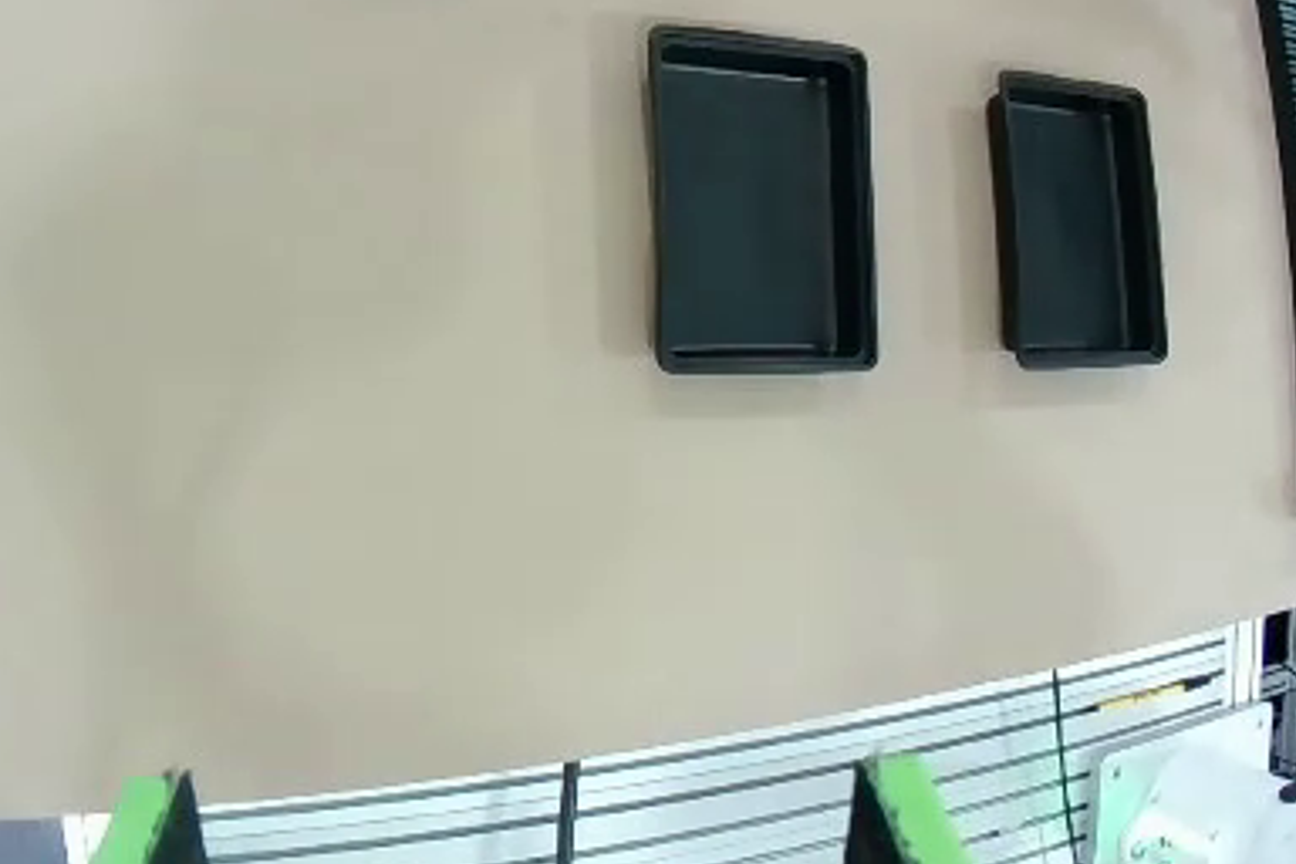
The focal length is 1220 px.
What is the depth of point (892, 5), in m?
0.716
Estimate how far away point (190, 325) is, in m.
0.583
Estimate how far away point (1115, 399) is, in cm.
77.8
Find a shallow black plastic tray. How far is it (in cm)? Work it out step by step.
Pixel: (764, 119)
Opposite edges: (759, 40), (765, 371)
Span in pixels = sqrt((765 - 759)^2 + (371 - 40)^2) = 331 px
Actual span: about 18.8 cm
Distance = focal length * actual span / span in pixels = 1220 * 18.8 / 331 = 69.3 cm
